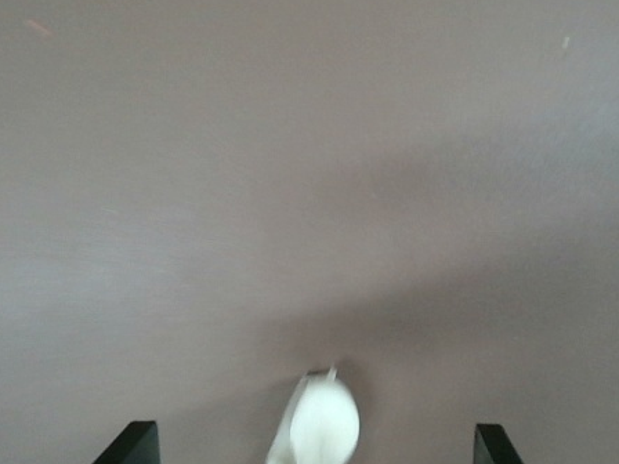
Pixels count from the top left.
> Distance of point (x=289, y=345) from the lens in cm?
28.6 cm
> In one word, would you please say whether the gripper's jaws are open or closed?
Open
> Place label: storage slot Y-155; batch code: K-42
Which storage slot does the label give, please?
The label gives storage slot Y-155.
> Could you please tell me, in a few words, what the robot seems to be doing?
Approaching a white object
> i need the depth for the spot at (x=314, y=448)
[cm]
26.1 cm
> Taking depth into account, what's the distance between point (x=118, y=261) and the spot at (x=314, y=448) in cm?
13.9 cm
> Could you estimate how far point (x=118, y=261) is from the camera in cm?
28.5 cm
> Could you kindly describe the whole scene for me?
The camera looks onto a plain, brownish-grey surface with soft shadows and a few faint marks. A smooth, white, rounded object is partly in view at the bottom edge, between two dark gripper tips.
